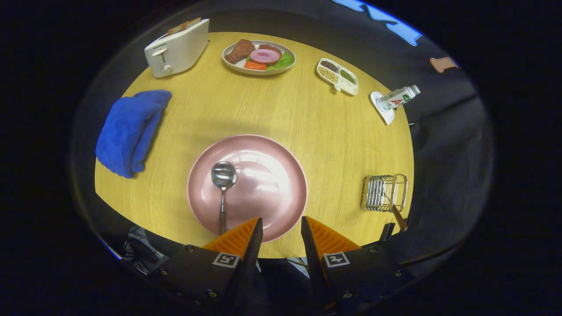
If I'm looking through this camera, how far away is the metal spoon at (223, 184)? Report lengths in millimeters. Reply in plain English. From the viewpoint of this photo, the metal spoon at (223, 184) is 215 mm away.
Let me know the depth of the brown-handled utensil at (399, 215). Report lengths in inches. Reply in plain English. From the viewpoint of this photo, the brown-handled utensil at (399, 215) is 7.7 in away.
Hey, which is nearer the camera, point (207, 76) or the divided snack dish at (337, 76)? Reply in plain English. Comparing point (207, 76) with the divided snack dish at (337, 76), the nearer to the camera is point (207, 76).
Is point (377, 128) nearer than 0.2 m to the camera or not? no
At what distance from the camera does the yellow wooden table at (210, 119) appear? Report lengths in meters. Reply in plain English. From the lens, the yellow wooden table at (210, 119) is about 0.239 m away.
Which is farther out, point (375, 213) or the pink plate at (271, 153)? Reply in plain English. Given point (375, 213) and the pink plate at (271, 153), the farther one from the lens is point (375, 213).
